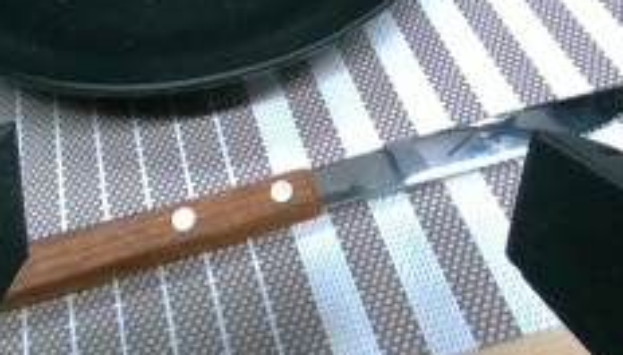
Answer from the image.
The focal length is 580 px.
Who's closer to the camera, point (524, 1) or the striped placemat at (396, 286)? the striped placemat at (396, 286)
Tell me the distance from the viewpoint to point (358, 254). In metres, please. 0.162 m
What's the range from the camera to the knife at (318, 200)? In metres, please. 0.160 m
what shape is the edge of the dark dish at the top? it's curved, like part of a circle or oval.
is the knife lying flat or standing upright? it's lying flat on the mat.
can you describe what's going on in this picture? a knife with a brown wooden handle is lying on a striped woven mat, with a round-edged black dish behind it. two black gripper fingers poke in from the left and right sides.
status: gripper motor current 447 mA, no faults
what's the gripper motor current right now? the gripper motor current is 447 mA.
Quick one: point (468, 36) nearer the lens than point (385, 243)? no
